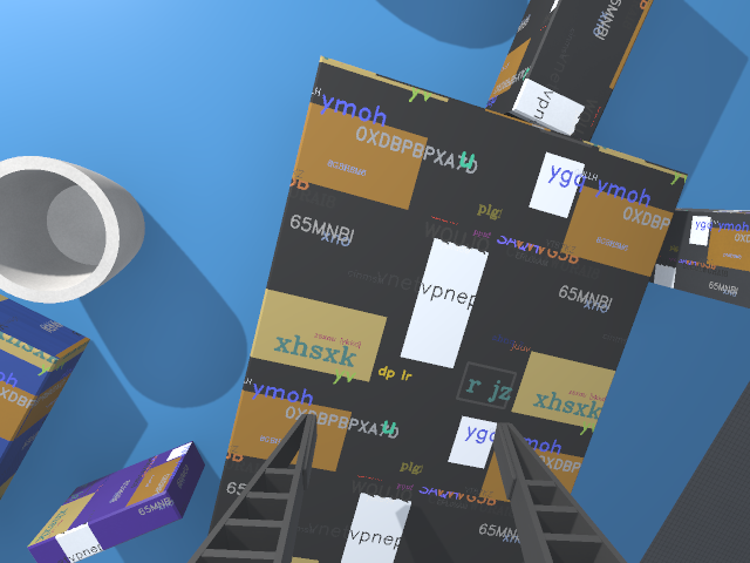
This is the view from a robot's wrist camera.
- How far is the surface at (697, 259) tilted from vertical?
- ~0 degrees.
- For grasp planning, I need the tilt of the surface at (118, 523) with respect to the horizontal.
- ~0 degrees.
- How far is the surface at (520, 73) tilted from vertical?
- ~0 degrees.
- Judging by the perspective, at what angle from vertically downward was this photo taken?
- ~13 degrees.
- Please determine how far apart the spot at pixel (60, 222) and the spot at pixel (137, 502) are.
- ~0.118 m.
